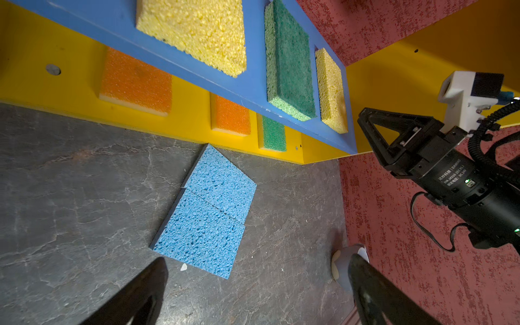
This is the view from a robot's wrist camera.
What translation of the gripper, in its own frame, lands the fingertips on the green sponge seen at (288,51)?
right 36 millimeters; up 99 millimeters; forward 171 millimeters
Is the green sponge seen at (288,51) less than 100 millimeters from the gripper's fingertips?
no
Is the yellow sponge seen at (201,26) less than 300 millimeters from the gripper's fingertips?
yes
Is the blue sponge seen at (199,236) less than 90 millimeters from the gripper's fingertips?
no
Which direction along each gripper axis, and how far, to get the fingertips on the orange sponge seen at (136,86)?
left 134 millimeters; up 66 millimeters; forward 160 millimeters
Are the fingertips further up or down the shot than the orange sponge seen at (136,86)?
down
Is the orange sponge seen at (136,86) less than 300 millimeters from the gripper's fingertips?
yes
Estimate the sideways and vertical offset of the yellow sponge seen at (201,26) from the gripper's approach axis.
left 37 millimeters; up 109 millimeters
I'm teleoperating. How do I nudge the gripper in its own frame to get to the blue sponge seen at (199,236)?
left 78 millimeters; down 110 millimeters; forward 120 millimeters
